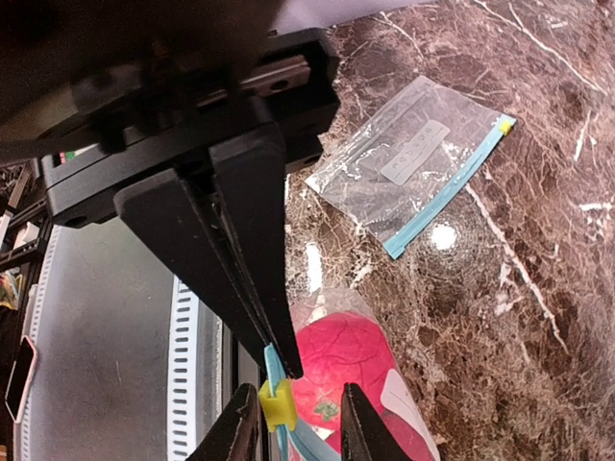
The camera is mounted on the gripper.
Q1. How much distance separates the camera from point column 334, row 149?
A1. ~13.9 in

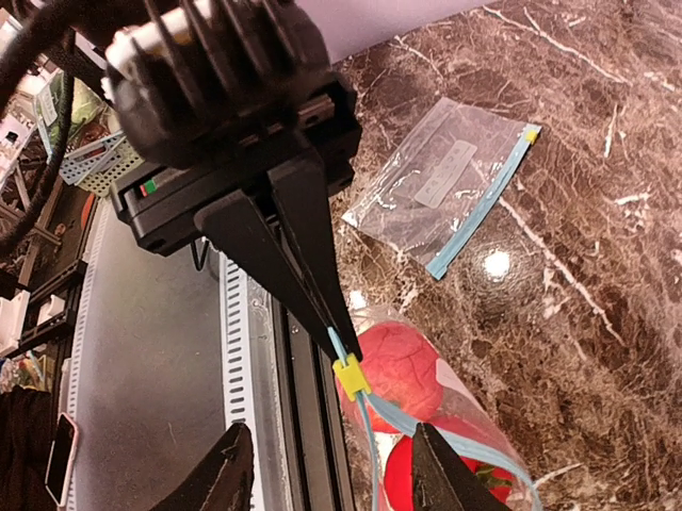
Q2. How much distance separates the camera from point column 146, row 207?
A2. ~4.5 in

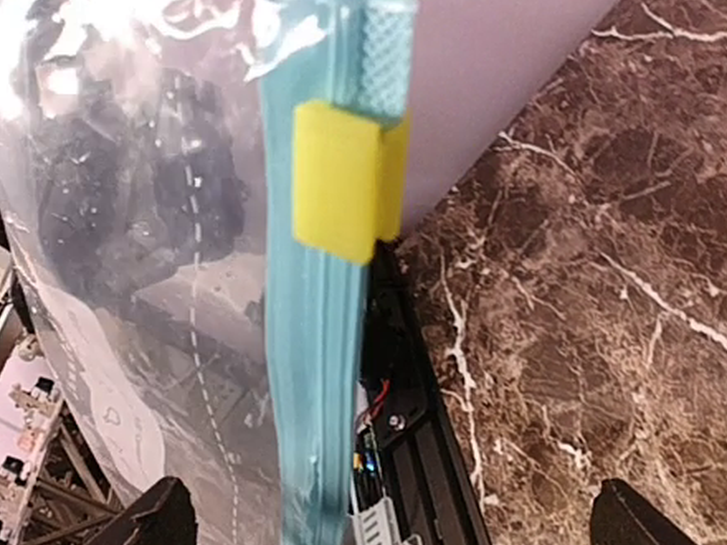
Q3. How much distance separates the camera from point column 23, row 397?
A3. ~130.5 in

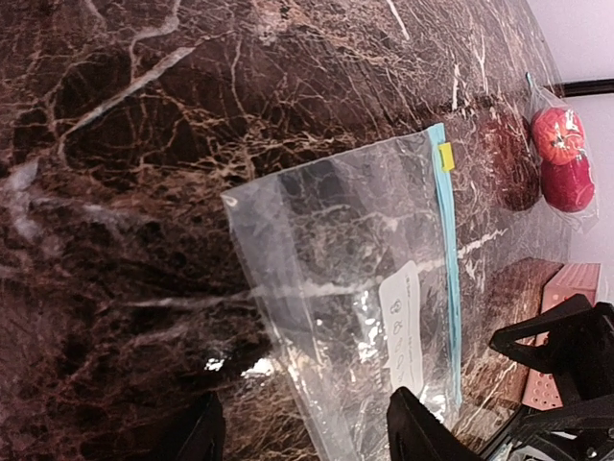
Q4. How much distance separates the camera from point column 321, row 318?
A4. ~4.7 in

